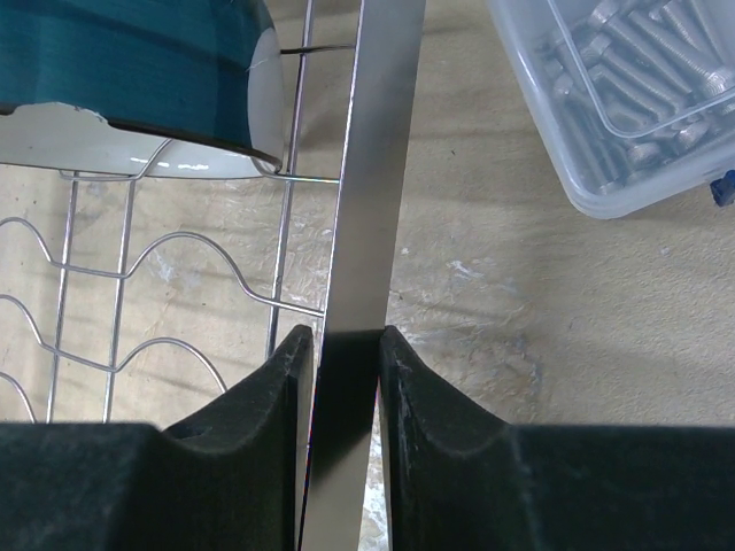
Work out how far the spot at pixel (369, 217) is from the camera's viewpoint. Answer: About 5.1 in
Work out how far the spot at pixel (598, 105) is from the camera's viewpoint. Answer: About 4.5 in
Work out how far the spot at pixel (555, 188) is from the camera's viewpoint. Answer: About 6.4 in
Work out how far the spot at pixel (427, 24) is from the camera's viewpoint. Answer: About 7.3 in
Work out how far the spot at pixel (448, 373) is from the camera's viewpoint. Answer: About 7.0 in
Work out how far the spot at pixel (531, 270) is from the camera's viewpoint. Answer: About 6.5 in
